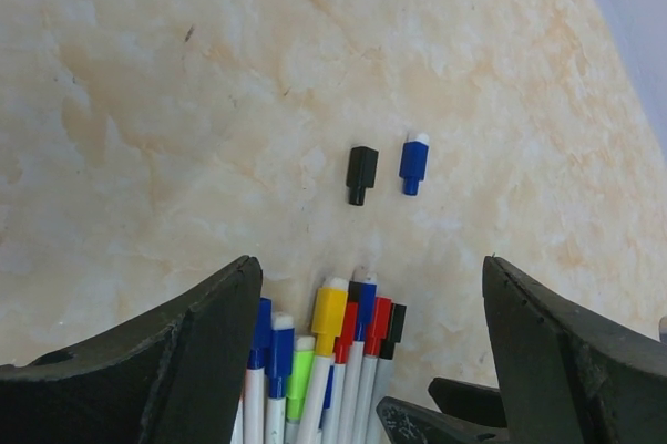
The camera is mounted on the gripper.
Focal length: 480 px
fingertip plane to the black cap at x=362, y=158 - 11.6cm
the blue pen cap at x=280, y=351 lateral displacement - left by 4.4cm
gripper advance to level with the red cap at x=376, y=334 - 3.9cm
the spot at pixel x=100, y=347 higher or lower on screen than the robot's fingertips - lower
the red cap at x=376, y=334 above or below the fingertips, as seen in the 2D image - below
